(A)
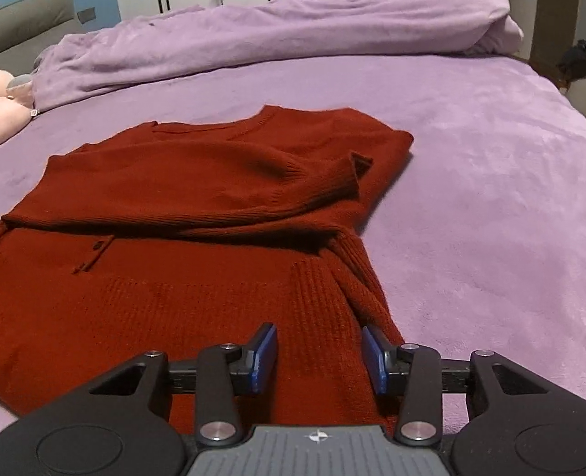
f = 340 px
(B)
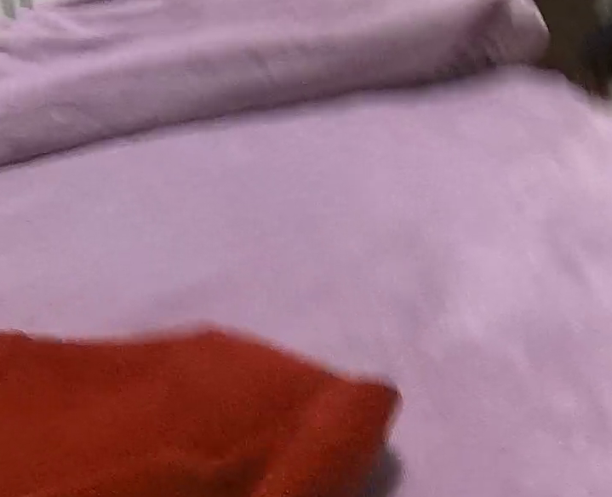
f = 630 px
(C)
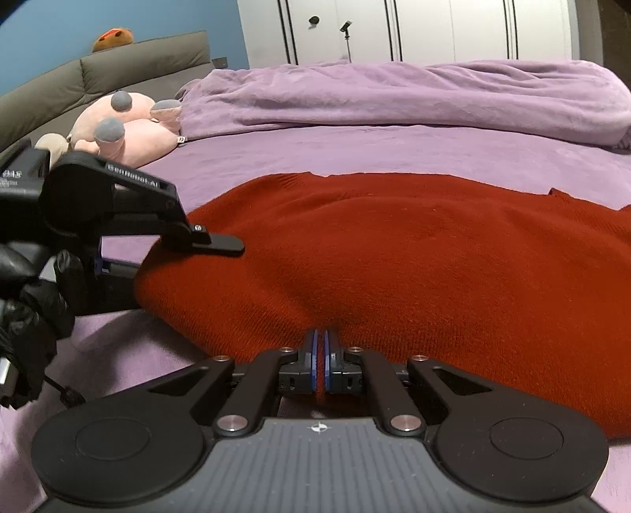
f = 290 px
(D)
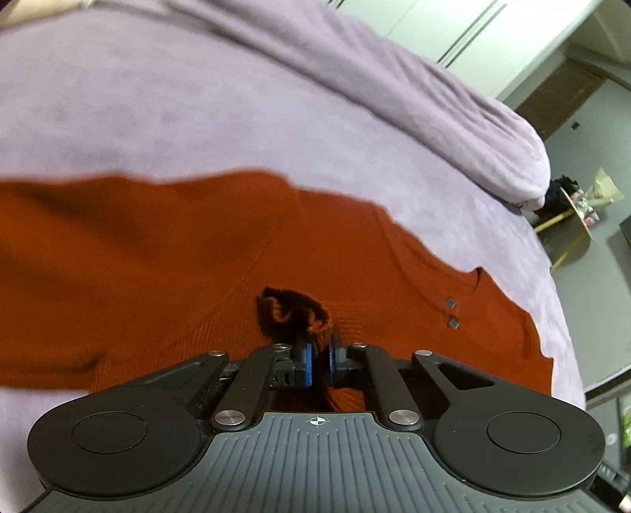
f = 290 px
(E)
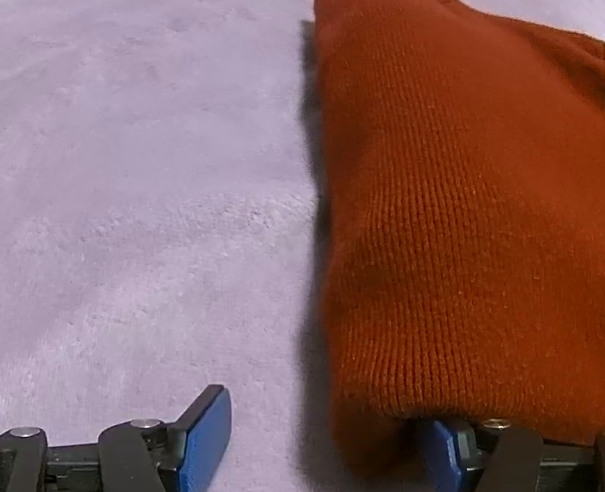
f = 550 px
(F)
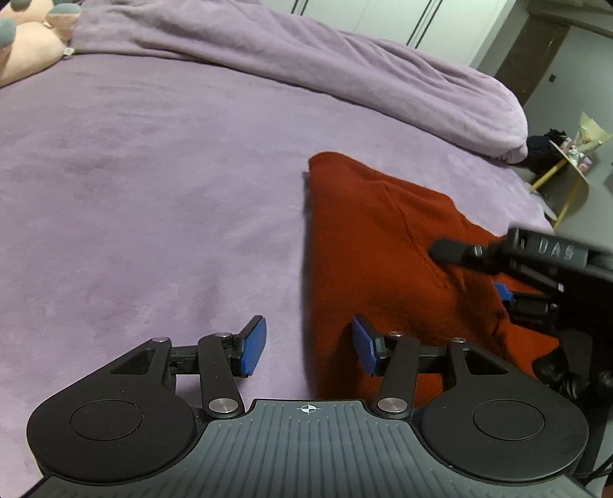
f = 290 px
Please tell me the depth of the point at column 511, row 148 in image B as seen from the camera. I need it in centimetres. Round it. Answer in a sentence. The point at column 511, row 148 in image B sits 46 centimeters from the camera.
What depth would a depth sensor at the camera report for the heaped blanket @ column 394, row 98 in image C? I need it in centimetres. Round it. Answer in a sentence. Relative to the camera, the heaped blanket @ column 394, row 98 in image C sits at a depth of 54 centimeters.
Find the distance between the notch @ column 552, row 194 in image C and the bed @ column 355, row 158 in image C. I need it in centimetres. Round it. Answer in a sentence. The actual distance between the notch @ column 552, row 194 in image C and the bed @ column 355, row 158 in image C is close to 28 centimeters.
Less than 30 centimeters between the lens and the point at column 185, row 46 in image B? No
